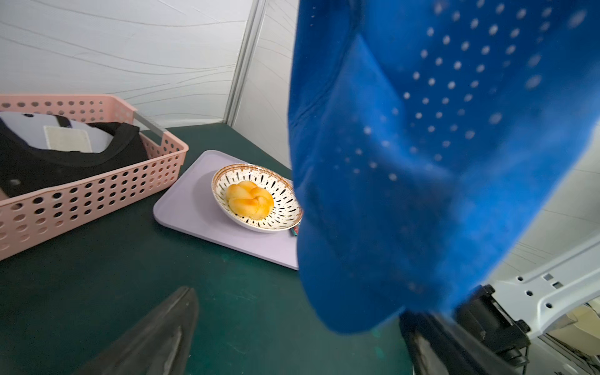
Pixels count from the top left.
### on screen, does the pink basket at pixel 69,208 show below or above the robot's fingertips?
Above.

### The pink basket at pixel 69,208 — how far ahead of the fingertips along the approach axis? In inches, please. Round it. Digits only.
6

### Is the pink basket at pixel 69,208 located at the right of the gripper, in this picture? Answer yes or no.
No.

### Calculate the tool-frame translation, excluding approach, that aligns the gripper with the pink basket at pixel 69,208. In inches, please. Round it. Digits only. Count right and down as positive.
[-11, 2]

